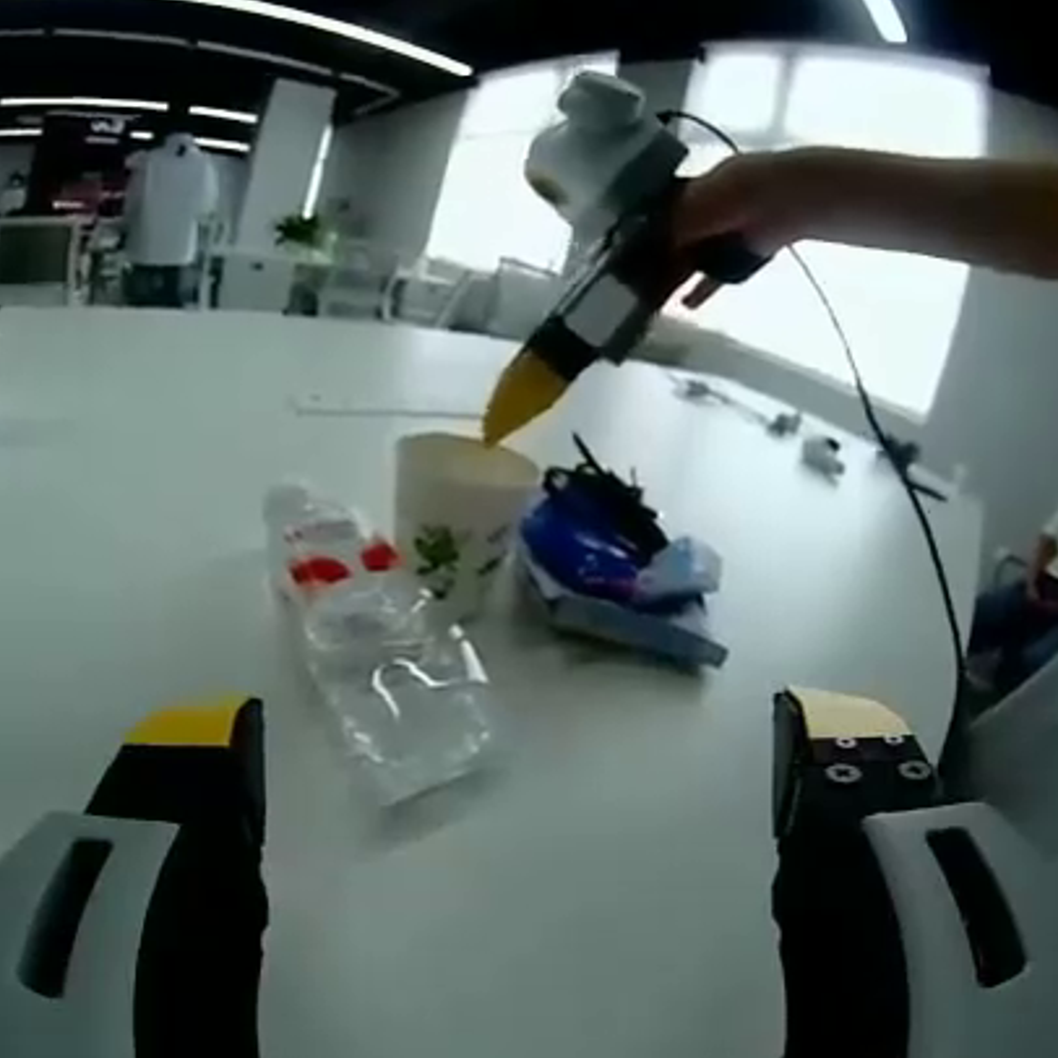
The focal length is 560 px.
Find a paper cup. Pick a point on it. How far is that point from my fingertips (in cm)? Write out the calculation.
Where the fingertips would meet: at (488, 680), depth ≈ 12.4 cm
Paper cup: at (462, 491), depth ≈ 24.3 cm
Ahead = object depth − fingertip depth = 24.3 − 12.4 = 11.9 cm
Right of the fingertips ≈ -1.4 cm
Down from the fingertips ≈ -4.0 cm
Straight-line distance = √(ahead² + right² + down²) = √(11.9² + (-1.4)² + (-4.0)²) = 12.6 cm
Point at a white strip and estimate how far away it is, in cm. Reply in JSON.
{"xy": [462, 66], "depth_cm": 365.4}
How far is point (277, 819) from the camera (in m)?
0.145
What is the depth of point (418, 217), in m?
4.525
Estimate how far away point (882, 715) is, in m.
0.081
